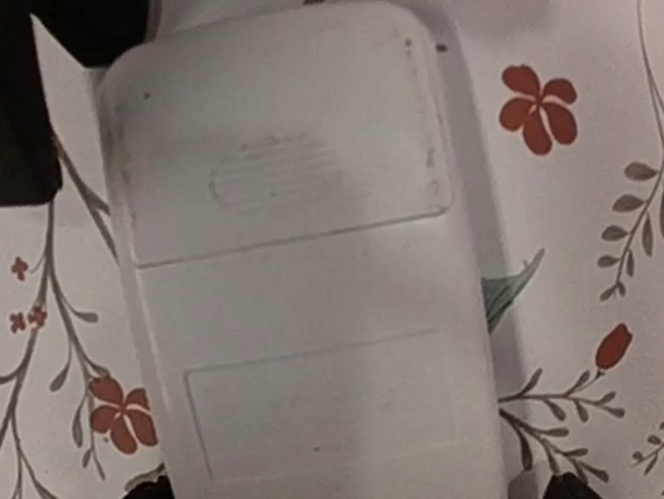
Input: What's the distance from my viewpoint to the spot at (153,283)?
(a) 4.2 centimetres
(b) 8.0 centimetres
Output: (b) 8.0 centimetres
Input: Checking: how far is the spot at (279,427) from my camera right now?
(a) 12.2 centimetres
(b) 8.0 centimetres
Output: (b) 8.0 centimetres
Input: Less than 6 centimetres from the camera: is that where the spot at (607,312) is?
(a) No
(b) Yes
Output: (a) No
